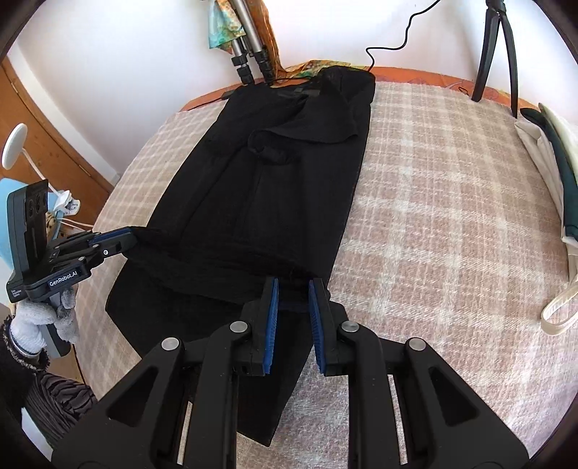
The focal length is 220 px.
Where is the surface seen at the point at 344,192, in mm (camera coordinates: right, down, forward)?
(42, -27, 168)

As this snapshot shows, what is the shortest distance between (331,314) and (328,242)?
69 mm

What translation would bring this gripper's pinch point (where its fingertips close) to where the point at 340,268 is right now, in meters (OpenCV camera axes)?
(0.033, -0.009, 0.020)

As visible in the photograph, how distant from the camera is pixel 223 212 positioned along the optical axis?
7.67 inches

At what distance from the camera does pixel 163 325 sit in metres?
0.163

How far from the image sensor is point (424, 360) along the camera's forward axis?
5.5 cm

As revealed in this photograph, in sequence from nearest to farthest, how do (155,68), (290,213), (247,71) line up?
(290,213) → (247,71) → (155,68)

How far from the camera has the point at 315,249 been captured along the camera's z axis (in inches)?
5.77

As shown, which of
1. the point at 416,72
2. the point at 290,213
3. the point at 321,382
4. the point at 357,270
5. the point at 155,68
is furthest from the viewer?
the point at 155,68

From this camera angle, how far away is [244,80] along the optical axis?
0.354m

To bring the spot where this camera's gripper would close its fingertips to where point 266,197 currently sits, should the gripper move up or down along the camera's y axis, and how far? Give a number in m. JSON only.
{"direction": "up", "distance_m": 0.062}

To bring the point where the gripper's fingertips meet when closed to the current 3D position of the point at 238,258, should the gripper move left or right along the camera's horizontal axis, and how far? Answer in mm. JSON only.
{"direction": "left", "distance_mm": 40}

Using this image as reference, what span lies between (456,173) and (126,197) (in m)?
0.462

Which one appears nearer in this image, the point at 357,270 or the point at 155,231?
the point at 357,270

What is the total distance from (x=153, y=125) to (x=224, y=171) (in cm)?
70.0

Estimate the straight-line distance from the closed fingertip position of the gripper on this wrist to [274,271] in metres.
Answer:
0.022

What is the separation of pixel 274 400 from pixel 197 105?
22.20 inches

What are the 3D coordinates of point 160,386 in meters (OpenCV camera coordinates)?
(-0.039, 0.047, 0.045)

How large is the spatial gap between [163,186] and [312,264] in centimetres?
24.9

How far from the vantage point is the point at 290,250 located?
15.1cm

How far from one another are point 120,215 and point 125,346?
220 millimetres

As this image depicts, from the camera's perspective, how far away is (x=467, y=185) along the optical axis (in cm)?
14.4

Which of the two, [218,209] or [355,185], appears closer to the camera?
[355,185]

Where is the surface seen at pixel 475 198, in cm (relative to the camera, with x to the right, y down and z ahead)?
(15.3, -2.5, 13.6)

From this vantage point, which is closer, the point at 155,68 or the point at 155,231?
the point at 155,231

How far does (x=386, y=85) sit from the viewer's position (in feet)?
0.808

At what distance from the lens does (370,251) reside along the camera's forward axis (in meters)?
0.149
